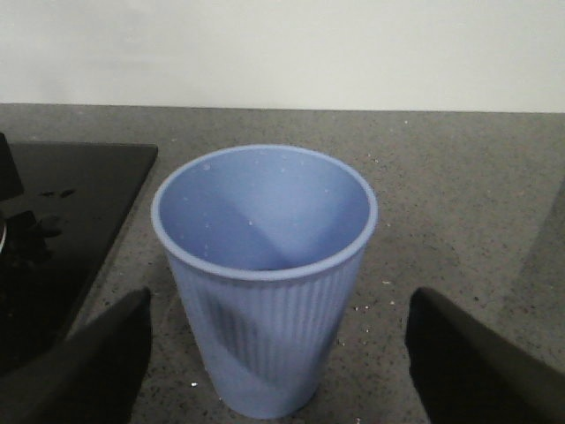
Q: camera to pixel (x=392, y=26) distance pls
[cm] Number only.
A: 43.9
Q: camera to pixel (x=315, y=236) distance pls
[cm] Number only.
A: 20.4
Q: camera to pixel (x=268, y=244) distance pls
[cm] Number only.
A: 21.8
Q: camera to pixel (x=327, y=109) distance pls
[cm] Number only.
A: 48.8
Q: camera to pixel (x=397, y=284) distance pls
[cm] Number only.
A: 28.0
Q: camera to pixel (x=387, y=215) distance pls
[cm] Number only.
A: 34.0
